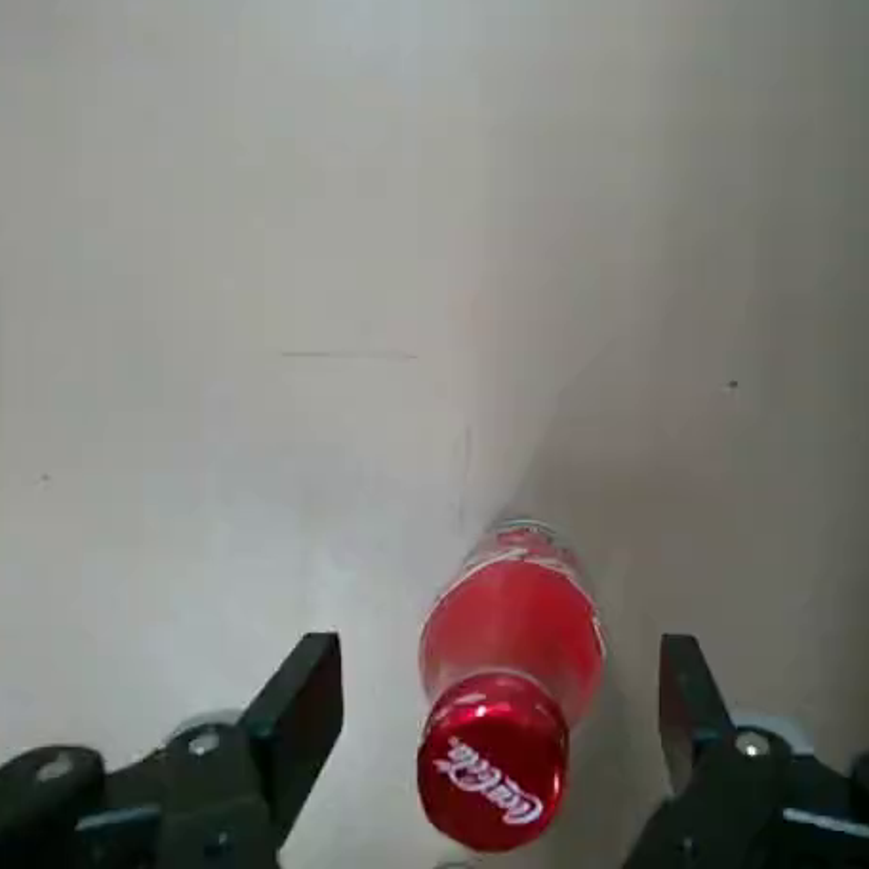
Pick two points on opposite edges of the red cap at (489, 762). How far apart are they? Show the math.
True size ~ 2.6 cm
Endpoints: (418, 762), (566, 762)
Size in the image = 566 - 418 = 148 px
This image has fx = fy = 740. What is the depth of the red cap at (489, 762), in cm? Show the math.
Distance = focal length * true size / size in the image = 740 * 2.6 / 148 = 13.0 cm
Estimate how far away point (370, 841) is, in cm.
31.4
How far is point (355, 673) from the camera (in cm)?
31.6
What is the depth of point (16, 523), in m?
0.320
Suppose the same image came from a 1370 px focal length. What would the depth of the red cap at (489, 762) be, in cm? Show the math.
Distance = focal length * true size / size in the image = 1370 * 2.6 / 148 = 24.1 cm
